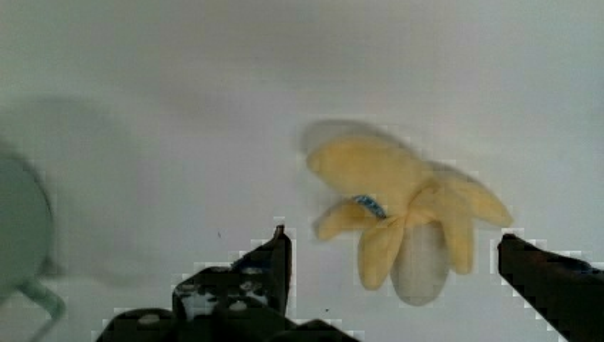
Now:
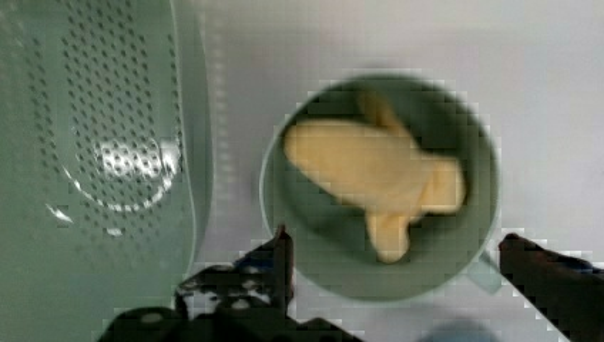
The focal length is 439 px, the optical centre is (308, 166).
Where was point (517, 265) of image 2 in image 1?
on the gripper
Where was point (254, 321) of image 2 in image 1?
on the gripper
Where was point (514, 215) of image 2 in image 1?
out of view
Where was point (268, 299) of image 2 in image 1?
on the gripper
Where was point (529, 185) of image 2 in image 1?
out of view
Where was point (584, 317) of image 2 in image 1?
on the gripper
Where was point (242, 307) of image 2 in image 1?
on the gripper
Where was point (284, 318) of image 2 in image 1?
on the gripper
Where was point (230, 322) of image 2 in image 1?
on the gripper
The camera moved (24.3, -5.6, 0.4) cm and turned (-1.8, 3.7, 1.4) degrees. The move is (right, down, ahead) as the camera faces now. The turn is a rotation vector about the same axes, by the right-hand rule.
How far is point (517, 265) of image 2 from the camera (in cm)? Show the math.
In image 1: it moves with the camera, so can't triangulate
Depth by eye ≈ 15.0 cm
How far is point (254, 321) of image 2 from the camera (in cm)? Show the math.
In image 1: it moves with the camera, so can't triangulate
Depth by eye ≈ 9.5 cm
